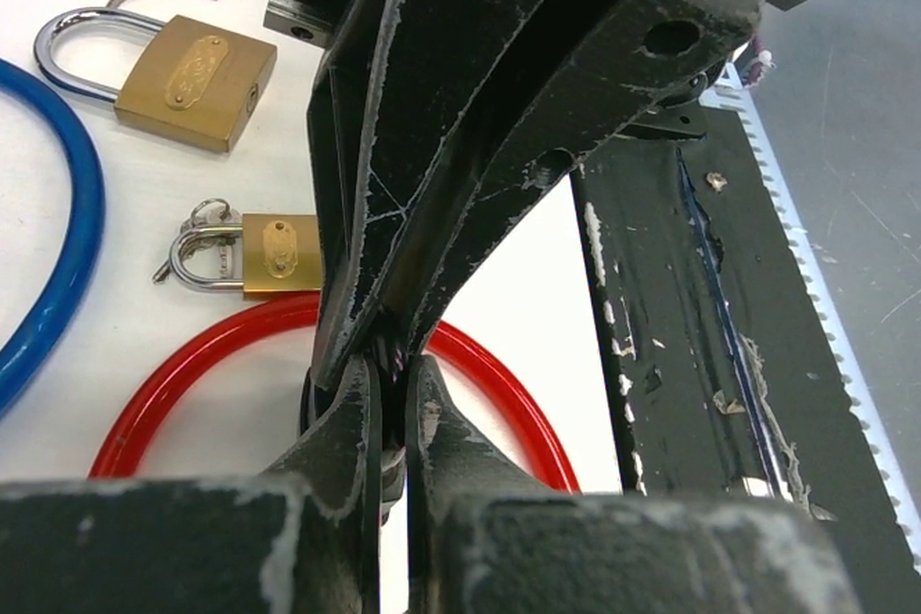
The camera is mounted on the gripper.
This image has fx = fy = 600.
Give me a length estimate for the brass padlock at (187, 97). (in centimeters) about 10.3 centimeters
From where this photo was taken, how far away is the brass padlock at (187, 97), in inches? about 10.1 inches
